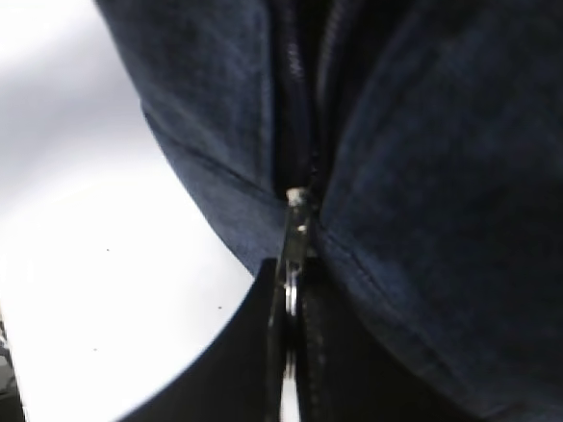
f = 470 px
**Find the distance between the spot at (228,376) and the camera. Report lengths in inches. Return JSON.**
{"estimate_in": 2.8}

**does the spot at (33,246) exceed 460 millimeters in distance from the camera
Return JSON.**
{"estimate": false}

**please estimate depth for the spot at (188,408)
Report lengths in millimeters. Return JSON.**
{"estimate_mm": 63}

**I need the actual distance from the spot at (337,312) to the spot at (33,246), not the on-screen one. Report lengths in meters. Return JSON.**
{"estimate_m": 0.151}

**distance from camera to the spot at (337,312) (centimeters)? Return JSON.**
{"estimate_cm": 9.0}

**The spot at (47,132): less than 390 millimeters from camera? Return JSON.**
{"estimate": true}

